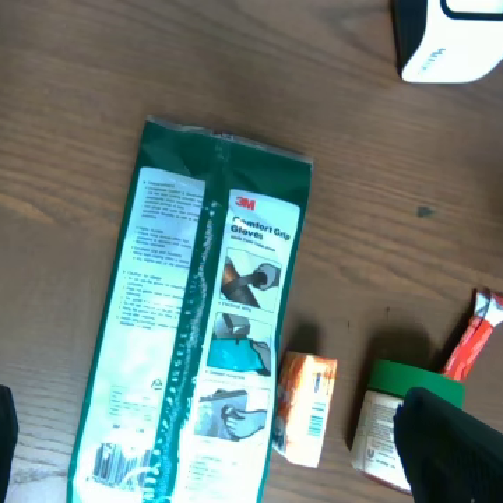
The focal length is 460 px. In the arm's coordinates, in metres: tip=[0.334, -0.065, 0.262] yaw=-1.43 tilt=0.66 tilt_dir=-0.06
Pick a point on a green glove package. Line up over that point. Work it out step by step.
Green glove package: at (200, 315)
Going straight down, the gripper lands at: (151, 360)
Error right in the picture ≈ 0.034 m
Error up in the picture ≈ 0.032 m
Picture right, in the arm's axes = (cos(yaw), sin(yaw)) = (cos(-1.43), sin(-1.43)) = (0.140, -0.990)
Picture up, in the arm's axes = (-sin(yaw), cos(yaw)) = (0.990, 0.140)
Move = error right · picture right + error up · picture up = 0.034 · (0.140, -0.990) + 0.032 · (0.990, 0.140) = (0.036, -0.029) m
New position = tip + move = (0.334, -0.065) + (0.036, -0.029) = (0.370, -0.094) m
Distance to move = √(0.036² + (-0.029)²) = 0.046 m
Lined up before the move (within 0.02 m)? 0.046 ≥ 0.02, so no
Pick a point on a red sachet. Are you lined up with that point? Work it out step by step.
Red sachet: at (478, 336)
Going straight down, the gripper lands at: (151, 360)
Error right in the picture ≈ 0.274 m
Error up in the picture ≈ 0.019 m
Picture right, in the arm's axes = (cos(yaw), sin(yaw)) = (cos(-1.43), sin(-1.43)) = (0.140, -0.990)
Picture up, in the arm's axes = (-sin(yaw), cos(yaw)) = (0.990, 0.140)
Move = error right · picture right + error up · picture up = 0.274 · (0.140, -0.990) + 0.019 · (0.990, 0.140) = (0.057, -0.269) m
New position = tip + move = (0.334, -0.065) + (0.057, -0.269) = (0.391, -0.334) m
Distance to move = √(0.057² + (-0.269)²) = 0.275 m
Lined up (within 0.02 m)? 0.275 ≥ 0.02, so no
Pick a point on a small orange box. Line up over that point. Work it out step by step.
Small orange box: at (308, 407)
Going straight down, the gripper lands at: (151, 360)
Error right in the picture ≈ 0.111 m
Error up in the picture ≈ -0.032 m
Picture right, in the arm's axes = (cos(yaw), sin(yaw)) = (cos(-1.43), sin(-1.43)) = (0.140, -0.990)
Picture up, in the arm's axes = (-sin(yaw), cos(yaw)) = (0.990, 0.140)
Move = error right · picture right + error up · picture up = 0.111 · (0.140, -0.990) + (-0.032) · (0.990, 0.140) = (-0.016, -0.114) m
New position = tip + move = (0.334, -0.065) + (-0.016, -0.114) = (0.318, -0.179) m
Distance to move = √((-0.016)² + (-0.114)²) = 0.115 m
Lined up before the move (within 0.02 m)? 0.115 ≥ 0.02, so no
